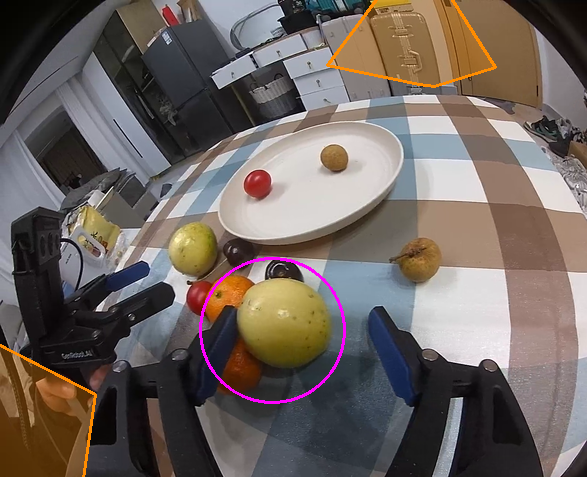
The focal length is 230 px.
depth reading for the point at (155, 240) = 320 millimetres
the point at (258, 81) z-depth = 1584 millimetres
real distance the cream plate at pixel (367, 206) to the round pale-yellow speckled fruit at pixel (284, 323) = 96 millimetres
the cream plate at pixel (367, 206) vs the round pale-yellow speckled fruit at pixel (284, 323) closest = the round pale-yellow speckled fruit
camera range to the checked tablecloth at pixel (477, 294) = 107 millimetres
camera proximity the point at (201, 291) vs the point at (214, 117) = the point at (201, 291)
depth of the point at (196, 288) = 162 millimetres
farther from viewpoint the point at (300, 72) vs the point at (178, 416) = the point at (300, 72)
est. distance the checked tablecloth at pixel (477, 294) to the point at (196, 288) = 199 millimetres
